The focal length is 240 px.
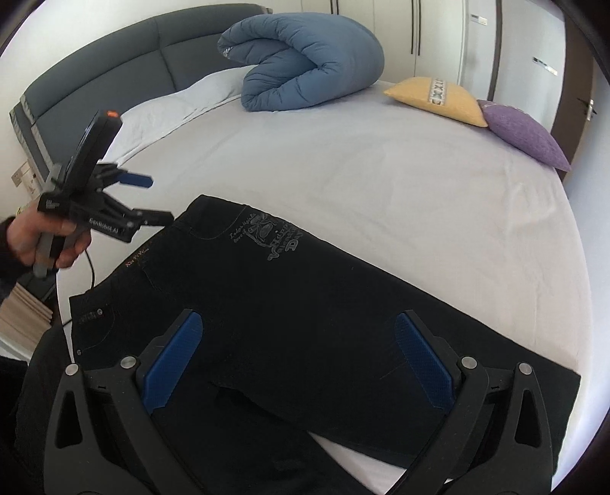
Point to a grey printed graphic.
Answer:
(269, 237)

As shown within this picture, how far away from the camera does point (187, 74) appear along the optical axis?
966 millimetres

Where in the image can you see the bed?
(381,182)

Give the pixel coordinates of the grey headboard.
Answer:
(125,61)

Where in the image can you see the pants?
[305,305]

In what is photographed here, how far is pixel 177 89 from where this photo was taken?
0.98 metres
